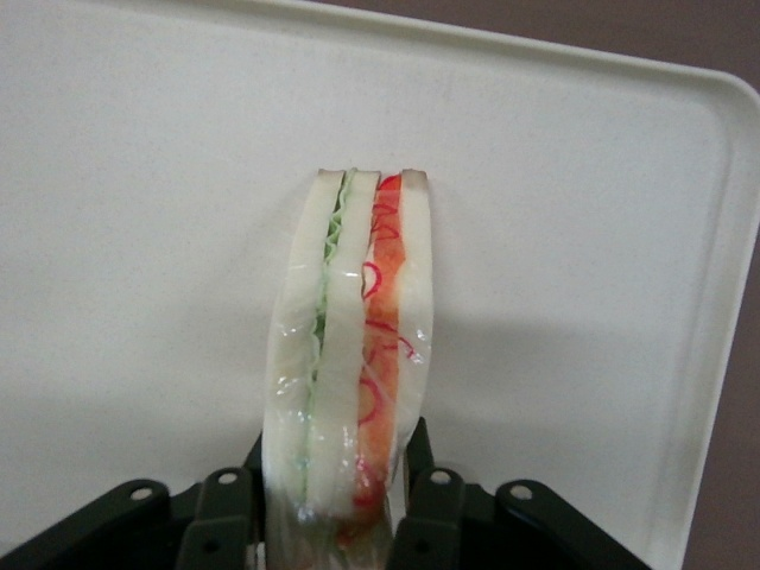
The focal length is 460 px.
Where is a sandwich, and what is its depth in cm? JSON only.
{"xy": [350, 346], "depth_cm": 13.2}
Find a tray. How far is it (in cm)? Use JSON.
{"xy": [143, 178], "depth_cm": 19.5}
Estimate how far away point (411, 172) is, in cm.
20.0
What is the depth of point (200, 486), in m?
0.120
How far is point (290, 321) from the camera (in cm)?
13.6
